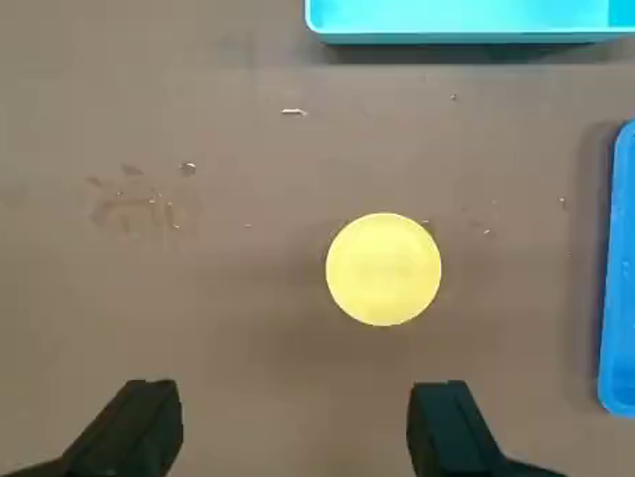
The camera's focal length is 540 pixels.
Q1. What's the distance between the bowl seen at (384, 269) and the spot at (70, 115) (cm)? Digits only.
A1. 37.9

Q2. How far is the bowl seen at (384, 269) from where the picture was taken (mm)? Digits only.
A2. 559

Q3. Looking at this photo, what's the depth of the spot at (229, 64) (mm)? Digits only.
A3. 569

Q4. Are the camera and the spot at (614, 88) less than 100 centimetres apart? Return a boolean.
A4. True

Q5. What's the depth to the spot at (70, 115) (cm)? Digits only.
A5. 58.5

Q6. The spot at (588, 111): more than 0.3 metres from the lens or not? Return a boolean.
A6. True

